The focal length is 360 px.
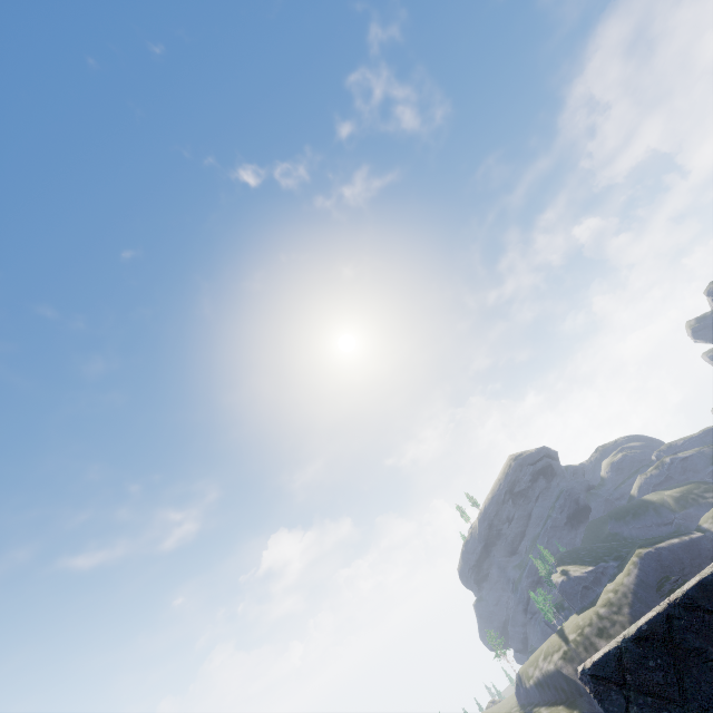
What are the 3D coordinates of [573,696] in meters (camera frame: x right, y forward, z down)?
(48.21, 79.31, 75.72)

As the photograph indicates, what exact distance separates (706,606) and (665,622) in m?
0.25

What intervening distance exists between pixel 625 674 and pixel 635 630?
10.2 inches

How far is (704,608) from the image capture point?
84.2 inches

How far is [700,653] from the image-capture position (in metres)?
2.09

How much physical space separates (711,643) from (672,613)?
194 millimetres

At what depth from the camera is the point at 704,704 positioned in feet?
6.60

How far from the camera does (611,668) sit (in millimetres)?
2234

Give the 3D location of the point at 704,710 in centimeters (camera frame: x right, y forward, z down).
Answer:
(196, 201, 199)

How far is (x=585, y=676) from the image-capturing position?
228cm

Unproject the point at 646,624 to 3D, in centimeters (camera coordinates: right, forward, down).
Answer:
(182, 224, 168)

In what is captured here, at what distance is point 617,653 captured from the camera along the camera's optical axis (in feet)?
7.36

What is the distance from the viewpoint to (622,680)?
220 centimetres

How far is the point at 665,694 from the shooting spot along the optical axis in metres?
2.09

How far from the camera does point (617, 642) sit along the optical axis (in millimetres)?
2281

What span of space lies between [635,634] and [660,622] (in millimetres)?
166

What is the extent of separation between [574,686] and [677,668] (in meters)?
115
